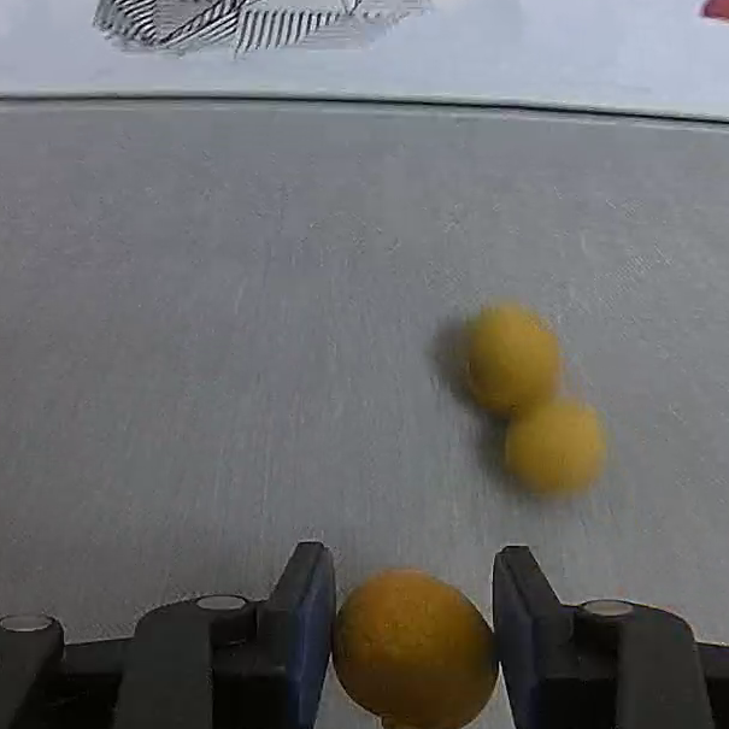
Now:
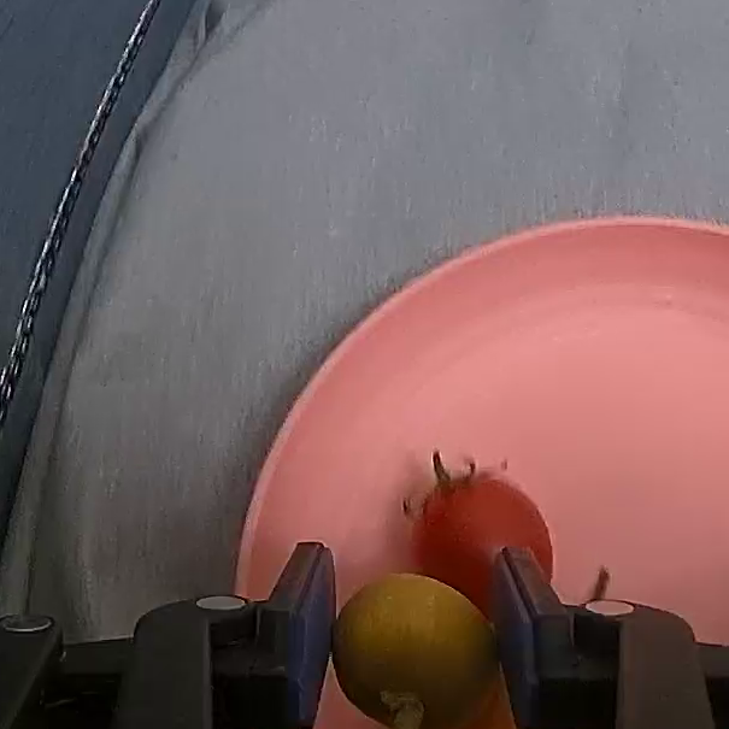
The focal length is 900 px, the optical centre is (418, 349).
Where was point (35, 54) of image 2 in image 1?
out of view
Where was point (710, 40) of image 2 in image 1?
out of view
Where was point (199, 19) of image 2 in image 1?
out of view
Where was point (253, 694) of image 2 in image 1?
on the gripper
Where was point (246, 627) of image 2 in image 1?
on the gripper
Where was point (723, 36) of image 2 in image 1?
out of view
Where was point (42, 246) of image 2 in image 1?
out of view
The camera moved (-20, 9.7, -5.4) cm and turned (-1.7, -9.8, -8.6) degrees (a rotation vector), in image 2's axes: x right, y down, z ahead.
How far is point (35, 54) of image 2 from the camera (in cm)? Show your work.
Match in image 1: out of view, so can't triangulate
Estimated depth ≈ 19.5 cm
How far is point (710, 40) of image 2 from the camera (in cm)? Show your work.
Match in image 1: out of view, so can't triangulate
Estimated depth ≈ 30.3 cm
